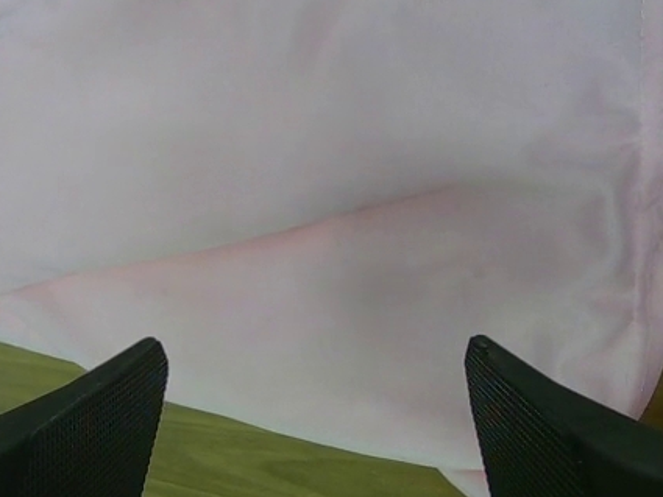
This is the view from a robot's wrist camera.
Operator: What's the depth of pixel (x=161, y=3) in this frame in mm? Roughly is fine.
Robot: From the lens, pixel (x=161, y=3) is about 221mm away.
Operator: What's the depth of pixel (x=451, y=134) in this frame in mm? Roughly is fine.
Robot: From the lens, pixel (x=451, y=134) is about 210mm away.
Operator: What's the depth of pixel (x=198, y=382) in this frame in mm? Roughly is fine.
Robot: From the lens, pixel (x=198, y=382) is about 266mm away.
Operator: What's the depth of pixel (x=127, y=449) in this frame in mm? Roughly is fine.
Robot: From the lens, pixel (x=127, y=449) is about 120mm away.
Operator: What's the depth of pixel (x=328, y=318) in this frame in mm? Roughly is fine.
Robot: From the lens, pixel (x=328, y=318) is about 242mm away.
